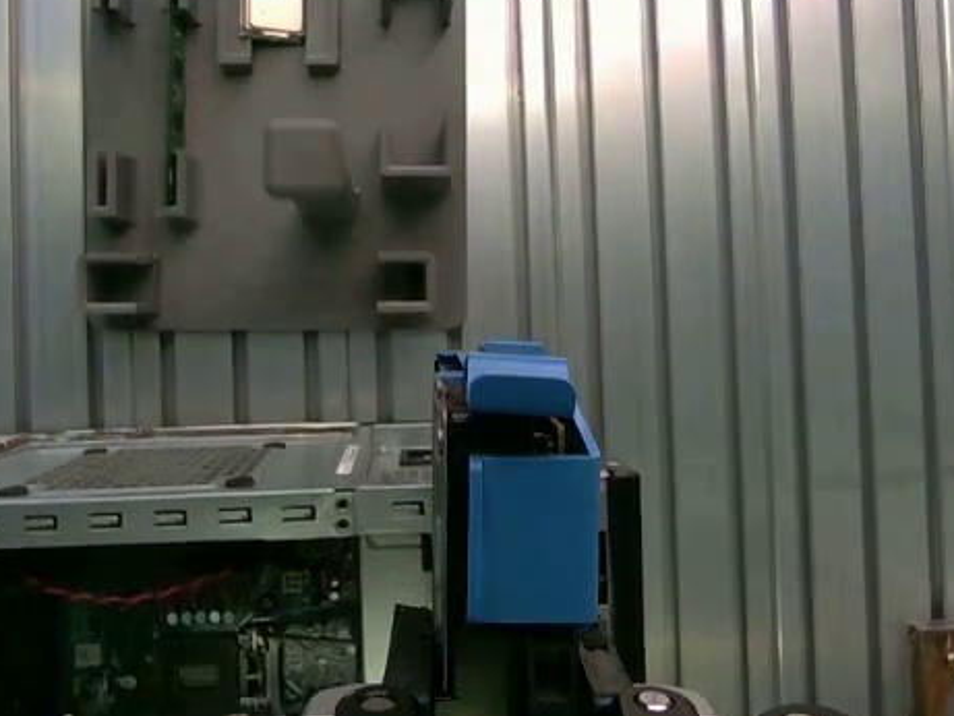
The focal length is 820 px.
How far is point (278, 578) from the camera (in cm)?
43.1
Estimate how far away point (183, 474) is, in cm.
31.0
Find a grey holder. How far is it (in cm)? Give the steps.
Location: (274, 85)
Opposite edges: (85, 133), (464, 133)
Apparent size = 464 − 85 = 379 px
Physical size ≈ 20.6 cm
Depth = focal length × physical size / apparent size = 820 × 20.6 / 379 = 44.6 cm
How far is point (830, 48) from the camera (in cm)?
47.5
